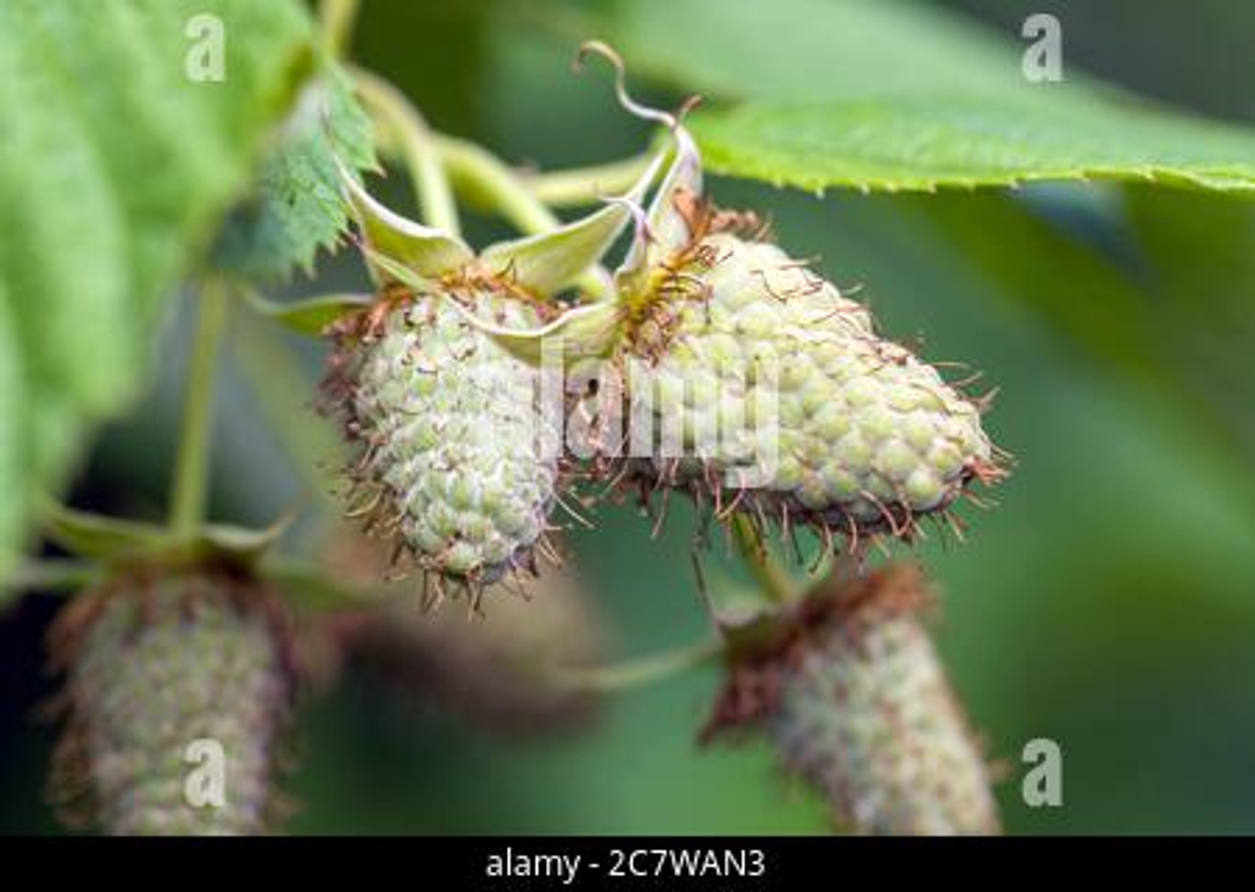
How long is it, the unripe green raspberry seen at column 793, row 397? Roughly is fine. Approx. 0.02 m
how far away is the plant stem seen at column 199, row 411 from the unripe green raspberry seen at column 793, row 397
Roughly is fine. Approx. 0.05 m
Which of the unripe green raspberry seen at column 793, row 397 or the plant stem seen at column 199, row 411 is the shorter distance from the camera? The unripe green raspberry
